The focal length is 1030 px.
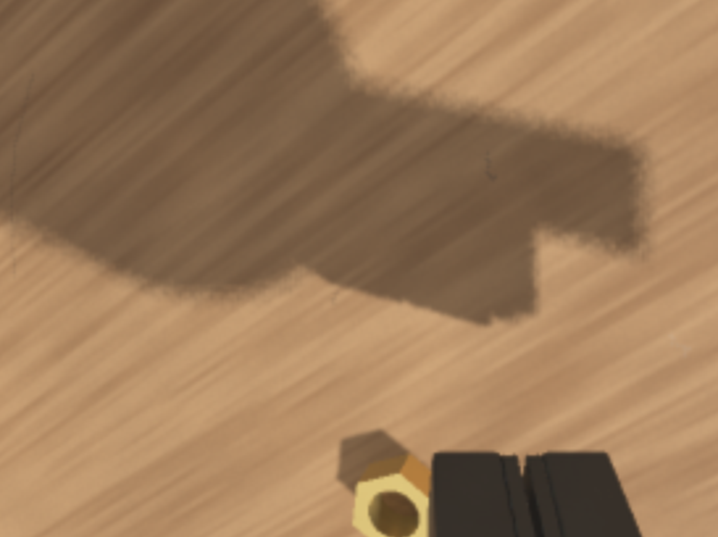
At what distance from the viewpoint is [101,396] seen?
0.183m

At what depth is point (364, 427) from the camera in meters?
0.168

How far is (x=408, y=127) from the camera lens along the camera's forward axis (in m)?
0.150

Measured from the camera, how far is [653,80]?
0.138 m

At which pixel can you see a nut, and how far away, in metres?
[382, 517], 0.168 metres

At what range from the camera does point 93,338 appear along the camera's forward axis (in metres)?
0.180

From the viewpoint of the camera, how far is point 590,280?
14.9 centimetres

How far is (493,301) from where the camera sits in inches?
6.09
